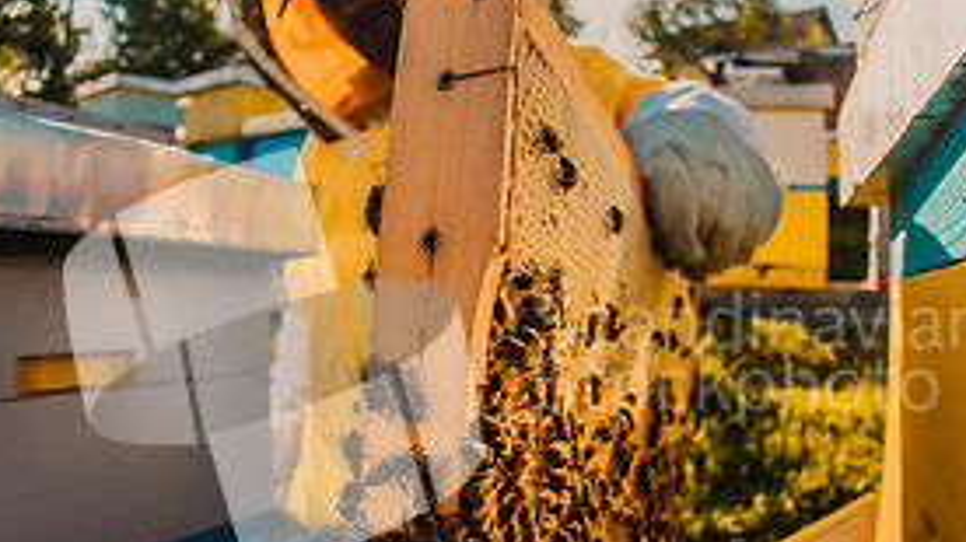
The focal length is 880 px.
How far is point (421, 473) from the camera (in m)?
0.38
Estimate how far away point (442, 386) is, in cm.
37.9
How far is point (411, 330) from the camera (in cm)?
38.2
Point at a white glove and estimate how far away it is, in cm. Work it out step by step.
Pixel: (705, 176)
Edge pixels: (673, 85), (729, 267)
Size in pixels = sqrt((729 - 673)**2 + (267 - 85)**2) = 190 px
Physical size ~ 13.3 cm
Distance from the camera = focal length * physical size / size in pixels = 880 * 13.3 / 190 = 61.6 cm
